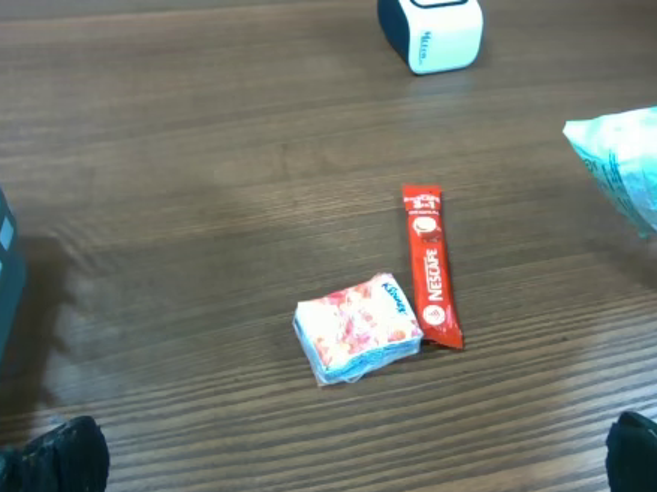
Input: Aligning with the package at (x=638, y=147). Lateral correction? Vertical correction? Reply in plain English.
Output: Depth aside, aligning with the package at (x=638, y=147) needs a move of 16.3 centimetres to the right and 1.3 centimetres up.
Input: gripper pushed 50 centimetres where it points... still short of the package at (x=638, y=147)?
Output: no
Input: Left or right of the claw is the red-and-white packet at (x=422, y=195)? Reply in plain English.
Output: For alignment with the red-and-white packet, the direction of travel is right.
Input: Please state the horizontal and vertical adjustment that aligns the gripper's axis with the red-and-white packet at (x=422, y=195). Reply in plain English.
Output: Aligning the claw with the red-and-white packet at (x=422, y=195) in gripper coordinates takes 5.3 centimetres to the right and 5.0 centimetres down.
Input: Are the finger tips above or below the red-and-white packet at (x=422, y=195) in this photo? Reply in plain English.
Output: In the photo, the finger tips are below the red-and-white packet at (x=422, y=195).
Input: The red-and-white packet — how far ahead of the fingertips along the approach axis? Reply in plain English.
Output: Counting only the direction the gripper points, the red-and-white packet is ahead of the jaw tips by 32.2 centimetres.
